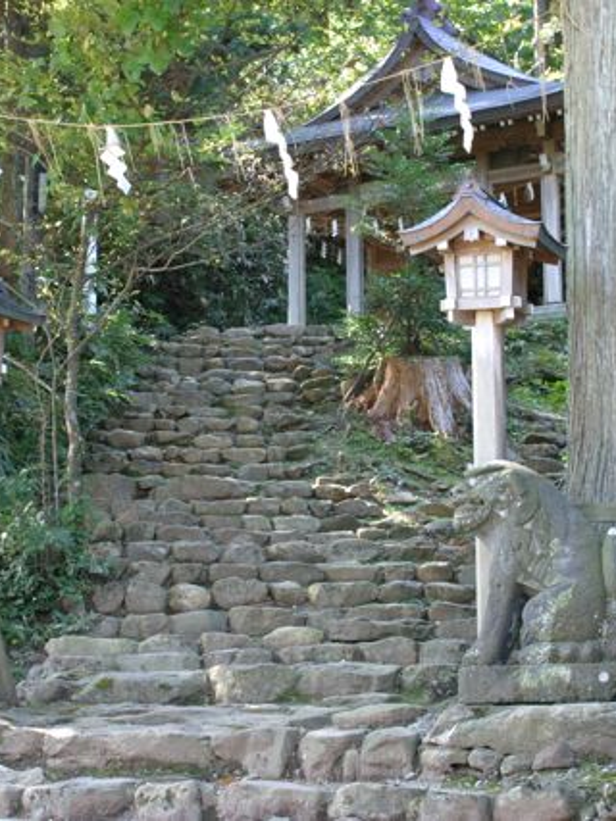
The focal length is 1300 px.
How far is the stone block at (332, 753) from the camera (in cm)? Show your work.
Endpoints: (298, 745), (360, 745)
Physical span ≈ 31.0 cm
Span in pixels = 360 - 298 = 62 px
Distance = focal length * physical span / span in pixels = 1300 * 31.0 / 62 = 650.0 cm
